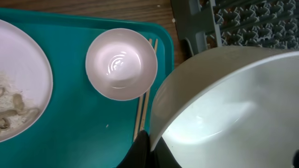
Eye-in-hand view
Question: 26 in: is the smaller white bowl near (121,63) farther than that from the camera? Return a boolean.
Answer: false

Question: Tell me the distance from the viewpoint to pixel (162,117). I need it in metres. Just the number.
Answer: 0.078

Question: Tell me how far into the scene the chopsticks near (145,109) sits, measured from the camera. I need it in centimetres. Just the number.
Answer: 31.5

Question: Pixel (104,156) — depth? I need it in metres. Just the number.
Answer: 0.296

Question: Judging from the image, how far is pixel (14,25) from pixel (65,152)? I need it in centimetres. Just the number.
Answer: 22.6

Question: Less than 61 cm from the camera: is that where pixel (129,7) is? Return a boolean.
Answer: true

